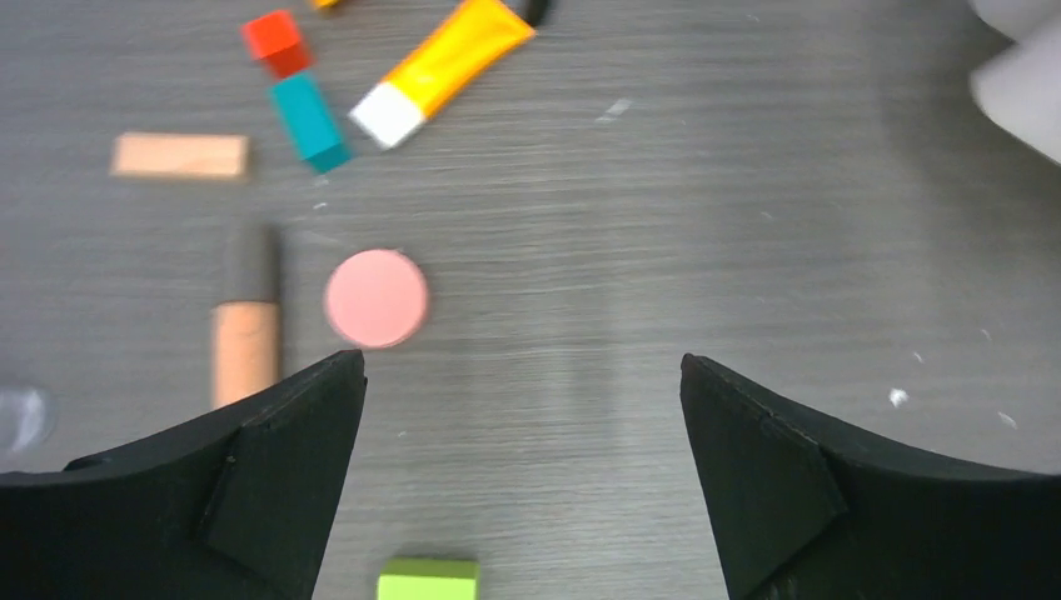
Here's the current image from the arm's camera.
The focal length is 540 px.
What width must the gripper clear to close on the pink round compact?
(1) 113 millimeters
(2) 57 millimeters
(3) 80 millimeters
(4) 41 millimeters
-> (2)
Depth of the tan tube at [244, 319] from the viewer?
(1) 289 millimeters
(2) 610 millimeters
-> (1)
